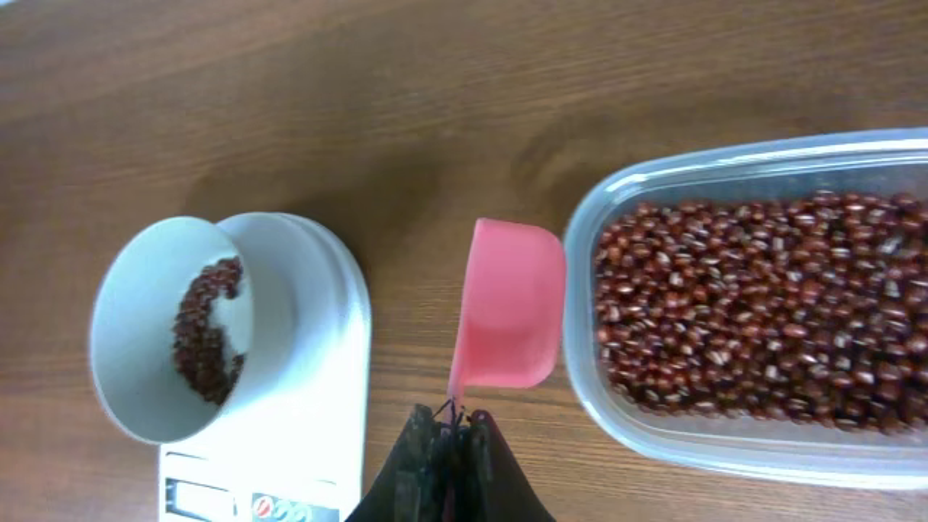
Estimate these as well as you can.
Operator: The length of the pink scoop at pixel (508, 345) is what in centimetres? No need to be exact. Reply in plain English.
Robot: End to end, the pink scoop at pixel (508, 345) spans about 4 cm.
